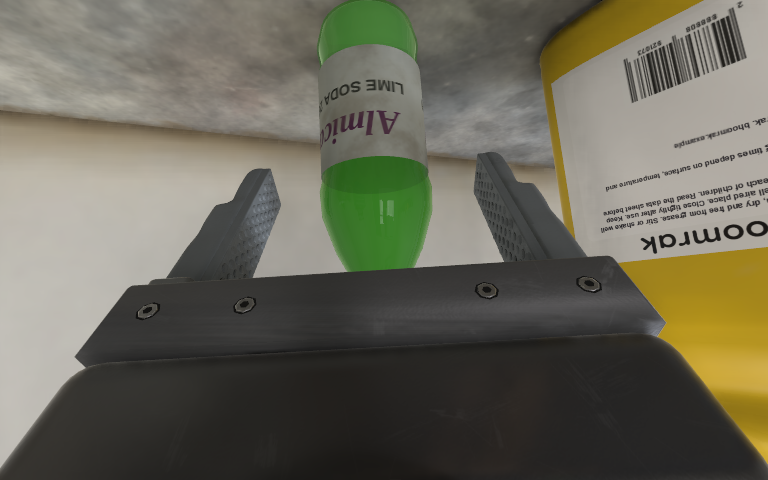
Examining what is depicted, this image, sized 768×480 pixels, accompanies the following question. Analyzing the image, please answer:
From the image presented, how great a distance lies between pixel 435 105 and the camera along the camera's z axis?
24.4 cm

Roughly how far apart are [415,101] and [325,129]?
0.04 meters

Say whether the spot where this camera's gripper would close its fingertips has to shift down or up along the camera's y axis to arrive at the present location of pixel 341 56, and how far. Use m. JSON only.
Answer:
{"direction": "up", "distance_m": 0.049}

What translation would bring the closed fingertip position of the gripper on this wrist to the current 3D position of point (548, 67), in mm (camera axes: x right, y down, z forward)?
(90, -62, 20)

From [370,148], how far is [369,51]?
0.04 meters

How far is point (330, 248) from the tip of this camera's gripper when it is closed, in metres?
0.13

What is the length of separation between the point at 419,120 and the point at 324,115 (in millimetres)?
41

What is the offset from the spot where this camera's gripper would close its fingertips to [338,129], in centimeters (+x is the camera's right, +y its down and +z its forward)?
(-1.4, -1.7, -1.9)

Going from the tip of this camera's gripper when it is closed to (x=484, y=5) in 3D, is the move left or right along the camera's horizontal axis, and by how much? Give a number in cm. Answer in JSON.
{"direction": "right", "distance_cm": 5.1}

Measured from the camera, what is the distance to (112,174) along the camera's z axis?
0.24m

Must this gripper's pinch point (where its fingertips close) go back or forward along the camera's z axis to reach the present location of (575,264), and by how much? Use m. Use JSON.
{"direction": "back", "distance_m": 0.085}

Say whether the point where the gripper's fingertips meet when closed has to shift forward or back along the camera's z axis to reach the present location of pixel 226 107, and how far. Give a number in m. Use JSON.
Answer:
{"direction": "forward", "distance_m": 0.069}

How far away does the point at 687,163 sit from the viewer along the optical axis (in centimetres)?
13.3

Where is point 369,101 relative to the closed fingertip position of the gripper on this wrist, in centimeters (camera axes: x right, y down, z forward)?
(-0.2, -2.8, -2.2)

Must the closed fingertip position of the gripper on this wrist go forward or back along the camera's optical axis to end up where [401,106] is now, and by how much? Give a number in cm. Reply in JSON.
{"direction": "back", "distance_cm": 1.8}

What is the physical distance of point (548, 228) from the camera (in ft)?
0.35

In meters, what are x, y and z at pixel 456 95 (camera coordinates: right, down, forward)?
(0.048, -0.096, 0.233)

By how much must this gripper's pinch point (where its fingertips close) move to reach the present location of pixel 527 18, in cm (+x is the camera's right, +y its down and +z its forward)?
(7.4, -8.1, 1.0)

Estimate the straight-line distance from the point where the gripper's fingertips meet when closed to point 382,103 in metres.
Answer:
0.04

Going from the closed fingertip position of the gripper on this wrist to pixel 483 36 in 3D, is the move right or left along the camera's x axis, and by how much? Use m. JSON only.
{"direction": "right", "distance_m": 0.056}
